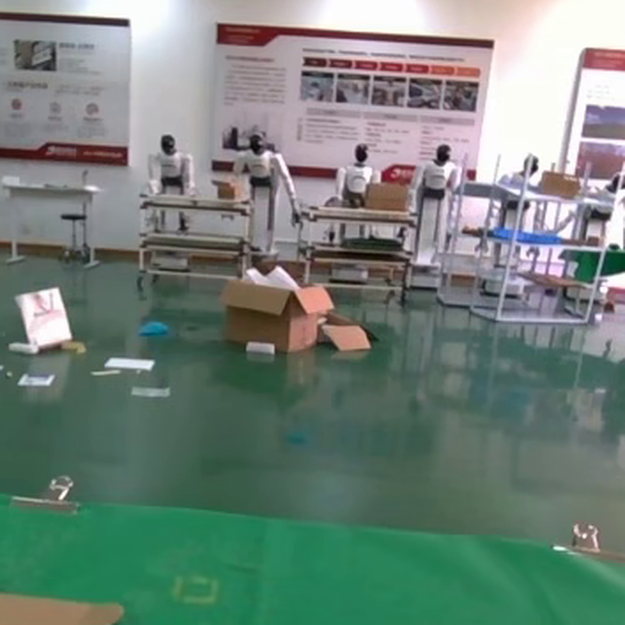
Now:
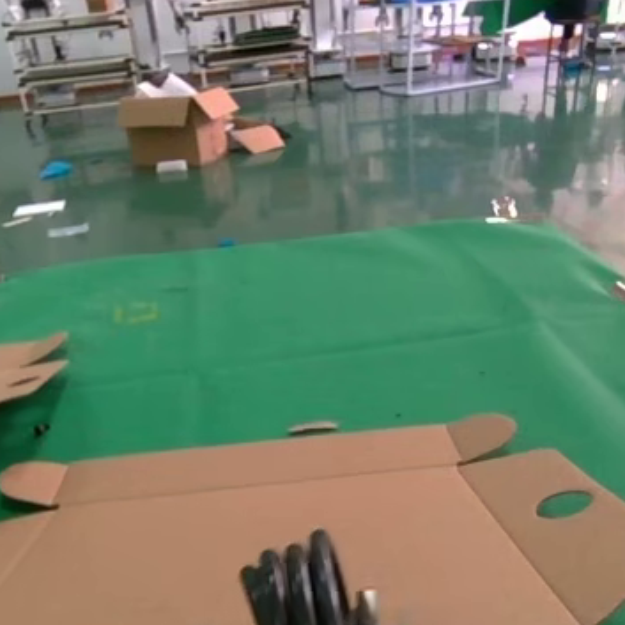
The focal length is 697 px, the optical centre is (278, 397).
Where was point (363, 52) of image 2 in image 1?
[460, 271]
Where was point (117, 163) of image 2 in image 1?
[211, 333]
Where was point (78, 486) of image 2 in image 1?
out of view
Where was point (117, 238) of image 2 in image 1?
[194, 408]
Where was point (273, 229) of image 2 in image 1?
[345, 429]
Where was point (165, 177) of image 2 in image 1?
[253, 356]
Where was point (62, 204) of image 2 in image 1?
[151, 364]
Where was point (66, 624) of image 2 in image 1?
out of view
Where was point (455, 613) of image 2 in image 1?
out of view
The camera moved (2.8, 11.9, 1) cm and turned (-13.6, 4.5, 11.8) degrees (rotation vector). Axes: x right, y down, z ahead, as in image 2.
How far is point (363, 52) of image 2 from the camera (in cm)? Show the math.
Same point in image 1: (460, 271)
Lens distortion: small
Corrected for the turn = (460, 271) rotated by (13.6, -4.5, -11.8) degrees = (366, 61)
Disparity in y = 61 - 52 = 9 px, too small to triangulate
Estimated depth ~ 616.1 cm
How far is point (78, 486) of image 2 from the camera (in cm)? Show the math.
Same point in image 1: out of view, so can't triangulate
Estimated depth ~ 41.4 cm
